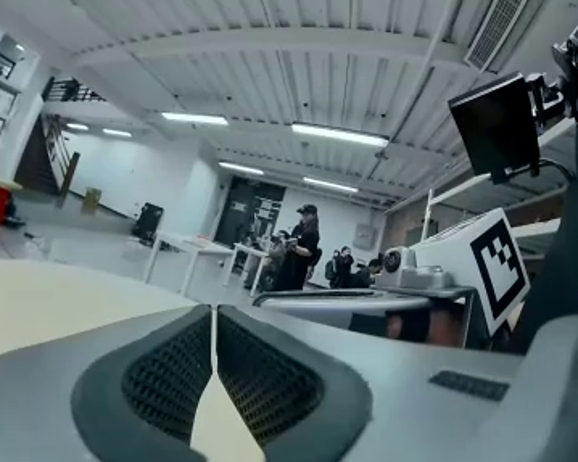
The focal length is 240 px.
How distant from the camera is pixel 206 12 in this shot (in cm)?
162.3

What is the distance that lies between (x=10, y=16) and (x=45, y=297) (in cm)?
410.7

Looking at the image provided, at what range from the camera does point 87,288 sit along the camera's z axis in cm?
58.5

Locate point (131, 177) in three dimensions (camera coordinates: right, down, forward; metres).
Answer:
(-3.381, -1.085, 4.411)

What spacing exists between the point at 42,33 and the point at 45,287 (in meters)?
4.136

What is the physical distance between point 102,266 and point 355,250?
190.66 inches

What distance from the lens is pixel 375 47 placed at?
5.654ft

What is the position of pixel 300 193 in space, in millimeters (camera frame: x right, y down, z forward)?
(254, -779, 5251)

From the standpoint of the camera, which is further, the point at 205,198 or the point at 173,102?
the point at 205,198

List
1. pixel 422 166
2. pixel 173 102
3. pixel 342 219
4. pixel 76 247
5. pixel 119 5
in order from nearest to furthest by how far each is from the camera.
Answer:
pixel 119 5 < pixel 76 247 < pixel 173 102 < pixel 422 166 < pixel 342 219

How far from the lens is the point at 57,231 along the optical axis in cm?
273.4

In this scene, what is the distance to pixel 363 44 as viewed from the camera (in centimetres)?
173.3

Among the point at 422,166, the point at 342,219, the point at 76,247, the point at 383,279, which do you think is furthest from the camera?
the point at 342,219

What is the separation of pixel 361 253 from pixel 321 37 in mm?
4517

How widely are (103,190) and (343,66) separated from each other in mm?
5429

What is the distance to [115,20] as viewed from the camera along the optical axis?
161.4cm

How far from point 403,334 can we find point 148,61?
150.55 inches

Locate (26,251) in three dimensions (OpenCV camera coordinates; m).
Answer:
(-2.790, 0.397, 1.698)

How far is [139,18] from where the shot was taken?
64.51 inches

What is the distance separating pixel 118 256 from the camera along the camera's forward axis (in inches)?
126.07

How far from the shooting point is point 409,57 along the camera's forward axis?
1708 mm

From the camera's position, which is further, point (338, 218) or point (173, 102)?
point (338, 218)

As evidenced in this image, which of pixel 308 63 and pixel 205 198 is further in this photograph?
pixel 205 198
